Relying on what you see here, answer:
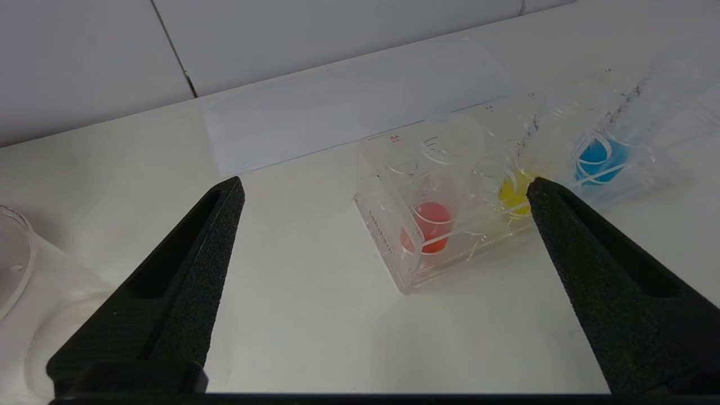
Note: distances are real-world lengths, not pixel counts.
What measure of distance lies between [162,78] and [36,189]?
14.1 centimetres

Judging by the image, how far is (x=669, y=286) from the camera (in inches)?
2.99

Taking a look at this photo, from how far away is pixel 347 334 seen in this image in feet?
0.779

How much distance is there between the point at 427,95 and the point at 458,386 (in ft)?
0.850

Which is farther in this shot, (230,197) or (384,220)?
(384,220)

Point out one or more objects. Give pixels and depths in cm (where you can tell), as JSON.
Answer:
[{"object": "red tube", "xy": [432, 224]}, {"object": "yellow tube", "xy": [512, 197], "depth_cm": 25.2}, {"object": "beaker", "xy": [22, 270]}]

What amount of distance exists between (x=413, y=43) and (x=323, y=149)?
0.602 feet

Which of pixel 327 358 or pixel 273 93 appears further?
pixel 273 93

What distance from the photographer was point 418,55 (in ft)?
1.298

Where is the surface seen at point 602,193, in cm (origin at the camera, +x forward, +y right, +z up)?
(29.4, 20.1, 0.5)

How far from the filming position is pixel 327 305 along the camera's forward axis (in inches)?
9.77

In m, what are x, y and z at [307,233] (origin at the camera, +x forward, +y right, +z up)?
(0.278, -0.037, -0.026)

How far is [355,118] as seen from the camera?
343 millimetres

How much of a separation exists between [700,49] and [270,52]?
1.583 ft

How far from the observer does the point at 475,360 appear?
0.229 meters

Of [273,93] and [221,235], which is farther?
[273,93]

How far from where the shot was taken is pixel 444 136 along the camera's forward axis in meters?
0.215

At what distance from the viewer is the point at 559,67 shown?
1.285ft
